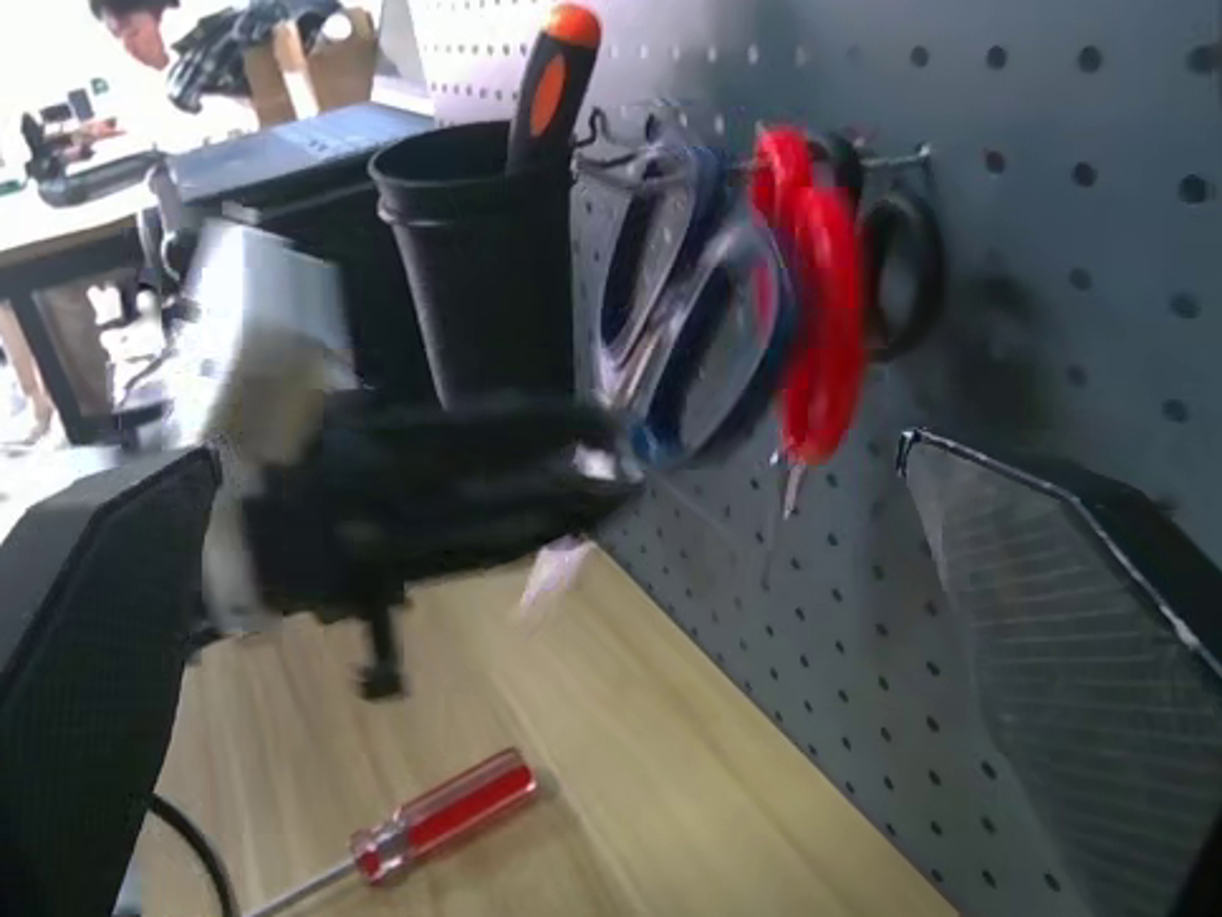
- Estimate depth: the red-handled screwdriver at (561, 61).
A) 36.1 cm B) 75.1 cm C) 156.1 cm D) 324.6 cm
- A) 36.1 cm
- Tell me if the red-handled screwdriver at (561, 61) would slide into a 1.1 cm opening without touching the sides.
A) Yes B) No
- B) No
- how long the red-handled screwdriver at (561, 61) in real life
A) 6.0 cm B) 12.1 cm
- A) 6.0 cm
